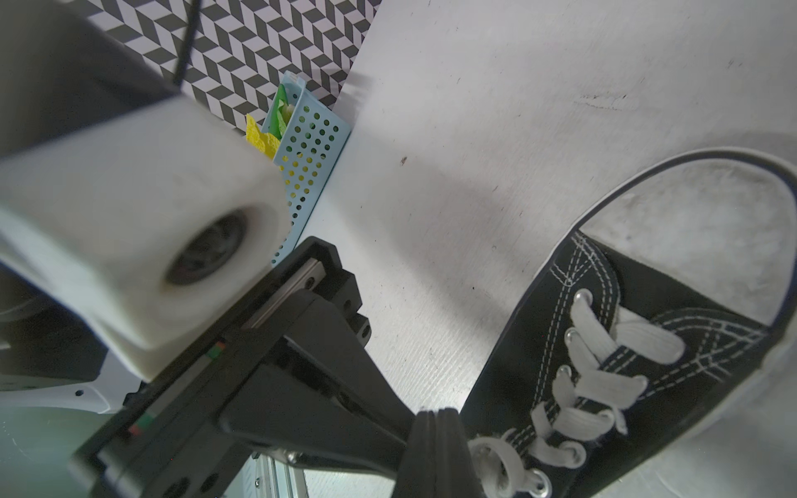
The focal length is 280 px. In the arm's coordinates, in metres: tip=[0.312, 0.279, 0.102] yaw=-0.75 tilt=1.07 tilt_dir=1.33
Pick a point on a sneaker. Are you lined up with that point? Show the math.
Sneaker: at (651, 330)
Where the gripper would land if lowered vertically: (505, 408)
Error right in the picture ≈ 0.064 m
Error up in the picture ≈ 0.027 m
Picture right, in the arm's axes = (cos(yaw), sin(yaw)) = (cos(-0.75), sin(-0.75)) = (0.732, -0.682)
Picture up, in the arm's axes = (-sin(yaw), cos(yaw)) = (0.682, 0.732)
Move = error right * picture right + error up * picture up = 0.064 * (0.732, -0.682) + 0.027 * (0.682, 0.732) = (0.065, -0.024) m
New position = tip + move = (0.312, 0.279) + (0.065, -0.024) = (0.377, 0.255) m
Length of the move = sqrt(0.065^2 + (-0.024)^2) = 0.069 m
Lined up (within 0.02 m)? 0.069 >= 0.02, so no
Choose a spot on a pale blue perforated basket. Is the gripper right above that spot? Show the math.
Pale blue perforated basket: at (316, 133)
Where the gripper would land if lowered vertically: (505, 408)
Error right in the picture ≈ -0.232 m
Error up in the picture ≈ 0.317 m
Picture right, in the arm's axes = (cos(yaw), sin(yaw)) = (cos(-0.75), sin(-0.75)) = (0.732, -0.682)
Picture up, in the arm's axes = (-sin(yaw), cos(yaw)) = (0.682, 0.732)
Move = error right * picture right + error up * picture up = -0.232 * (0.732, -0.682) + 0.317 * (0.682, 0.732) = (0.046, 0.390) m
New position = tip + move = (0.312, 0.279) + (0.046, 0.390) = (0.358, 0.669) m
Length of the move = sqrt(0.046^2 + 0.390^2) = 0.393 m
Lined up (within 0.02 m)? 0.393 >= 0.02, so no
